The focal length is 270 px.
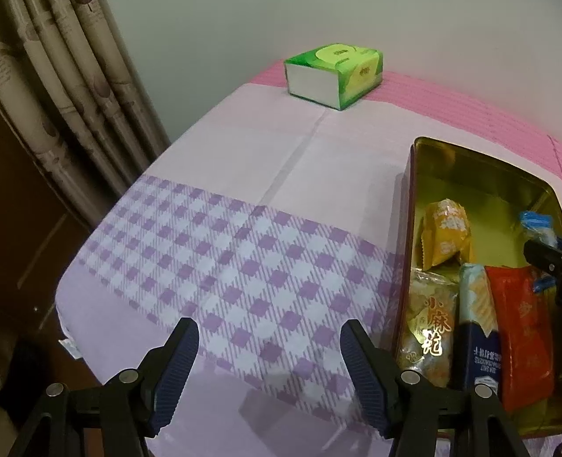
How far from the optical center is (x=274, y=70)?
0.450 m

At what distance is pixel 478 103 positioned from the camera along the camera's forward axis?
1.130ft

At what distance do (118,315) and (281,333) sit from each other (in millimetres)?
145

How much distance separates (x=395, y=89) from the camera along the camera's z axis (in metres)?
0.372

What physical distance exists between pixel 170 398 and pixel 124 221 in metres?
0.246

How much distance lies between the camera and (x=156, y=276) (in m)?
0.218

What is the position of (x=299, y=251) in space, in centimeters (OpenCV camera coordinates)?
(1.4, 1.8, 21.3)

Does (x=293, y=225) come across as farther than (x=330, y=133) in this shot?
No

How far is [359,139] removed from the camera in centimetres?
29.4

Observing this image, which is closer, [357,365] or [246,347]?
[357,365]

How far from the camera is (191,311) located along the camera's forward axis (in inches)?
7.66

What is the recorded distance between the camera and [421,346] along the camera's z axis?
0.463ft

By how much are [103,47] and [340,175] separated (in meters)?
0.828

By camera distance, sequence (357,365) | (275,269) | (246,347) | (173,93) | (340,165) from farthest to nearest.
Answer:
(173,93)
(340,165)
(275,269)
(246,347)
(357,365)

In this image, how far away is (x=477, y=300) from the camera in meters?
0.146

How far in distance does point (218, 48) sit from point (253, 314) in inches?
24.33

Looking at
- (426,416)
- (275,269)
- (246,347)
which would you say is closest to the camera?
(426,416)

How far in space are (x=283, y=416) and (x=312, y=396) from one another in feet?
0.077

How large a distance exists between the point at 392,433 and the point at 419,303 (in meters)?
0.120

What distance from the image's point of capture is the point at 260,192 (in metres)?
0.258

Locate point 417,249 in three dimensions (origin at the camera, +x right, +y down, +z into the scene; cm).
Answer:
(11.0, 1.5, 19.9)

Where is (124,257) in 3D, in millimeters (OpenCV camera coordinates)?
(-154, 27, 234)

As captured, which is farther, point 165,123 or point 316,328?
point 165,123
